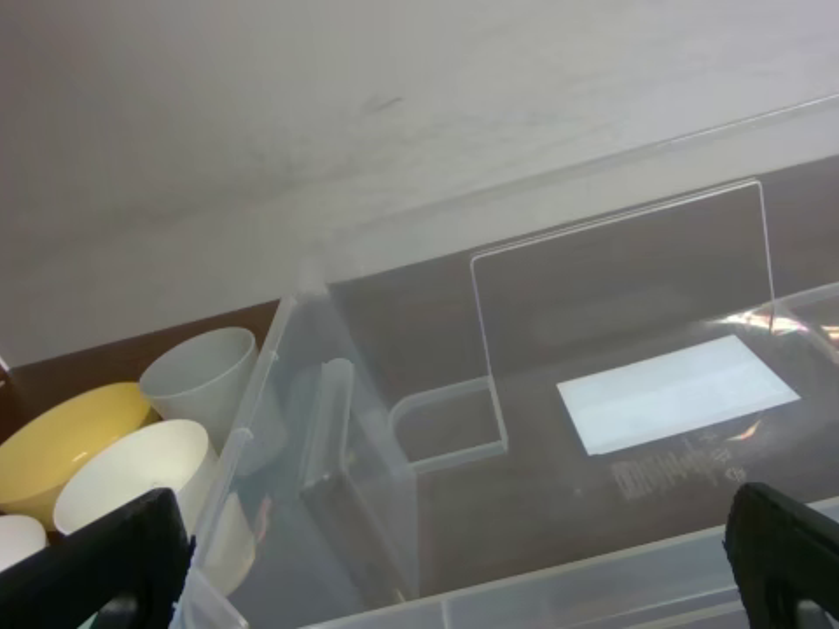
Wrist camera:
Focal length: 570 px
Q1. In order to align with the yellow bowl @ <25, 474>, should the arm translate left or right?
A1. left

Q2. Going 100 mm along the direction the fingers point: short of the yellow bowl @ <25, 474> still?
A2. yes

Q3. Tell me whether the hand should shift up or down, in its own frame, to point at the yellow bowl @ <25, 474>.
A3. down

